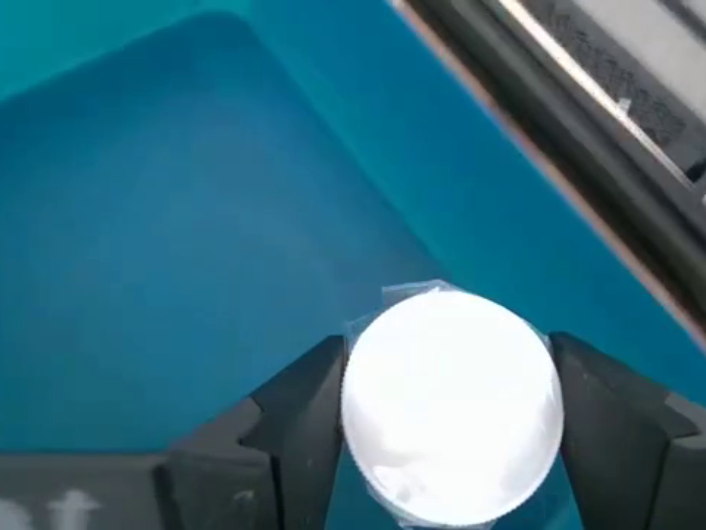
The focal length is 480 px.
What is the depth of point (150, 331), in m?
0.154
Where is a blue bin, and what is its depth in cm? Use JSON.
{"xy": [202, 164], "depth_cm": 17.1}
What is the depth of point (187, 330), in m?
0.156
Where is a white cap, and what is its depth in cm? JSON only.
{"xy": [450, 384], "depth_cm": 8.8}
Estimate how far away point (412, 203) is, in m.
0.171
